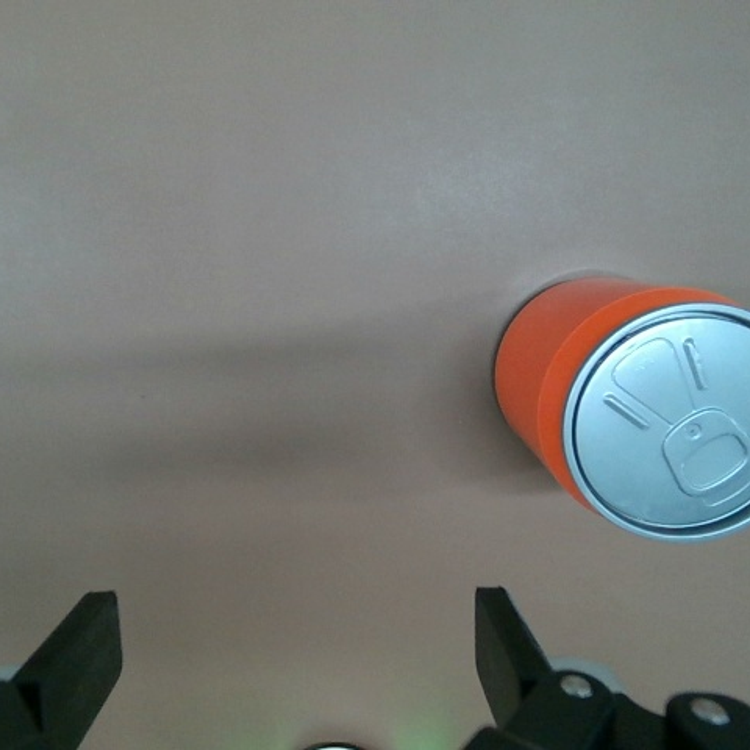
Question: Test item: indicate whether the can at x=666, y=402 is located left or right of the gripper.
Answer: Right.

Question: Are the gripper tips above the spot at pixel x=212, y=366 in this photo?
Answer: No.

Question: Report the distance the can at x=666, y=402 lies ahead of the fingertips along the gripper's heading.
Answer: 23.5 cm.

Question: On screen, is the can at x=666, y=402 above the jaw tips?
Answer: Yes.

